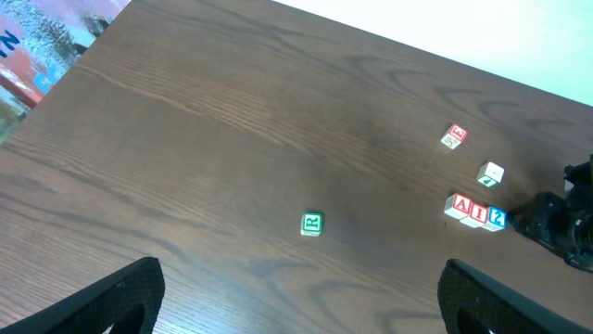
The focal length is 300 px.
Query: State whether the block @ <311, 222> appears left or right of the gripper.
Result: right
Query: In gripper-forward terms, how far away is the block @ <311, 222> from the tips?
Result: approximately 0.316 m
